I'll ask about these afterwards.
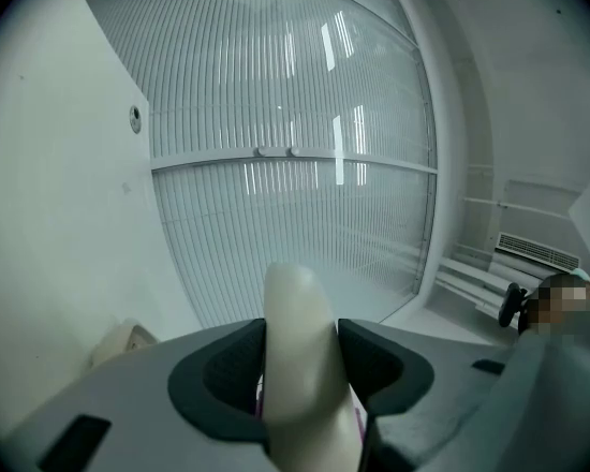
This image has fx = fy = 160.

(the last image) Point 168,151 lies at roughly 38 centimeters from the camera.
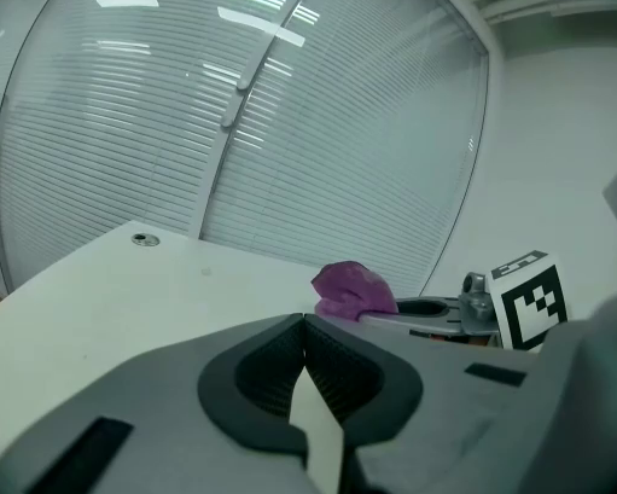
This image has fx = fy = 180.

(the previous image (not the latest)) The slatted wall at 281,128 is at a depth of 49 centimeters.
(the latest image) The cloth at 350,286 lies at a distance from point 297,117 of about 49 centimeters.
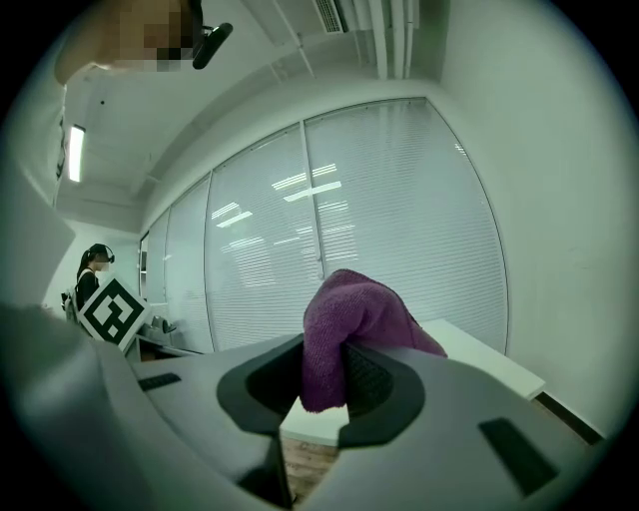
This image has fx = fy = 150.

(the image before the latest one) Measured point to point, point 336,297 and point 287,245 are 40 centimeters apart.
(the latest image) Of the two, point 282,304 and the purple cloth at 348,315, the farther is point 282,304.
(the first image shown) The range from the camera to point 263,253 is 58 centimeters.
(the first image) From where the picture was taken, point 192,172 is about 43 centimeters away.
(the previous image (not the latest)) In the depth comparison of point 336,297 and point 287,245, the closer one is point 336,297.
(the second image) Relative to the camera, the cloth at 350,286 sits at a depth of 20 centimeters.
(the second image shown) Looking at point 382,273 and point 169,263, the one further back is point 382,273.
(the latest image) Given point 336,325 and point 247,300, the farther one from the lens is point 247,300.
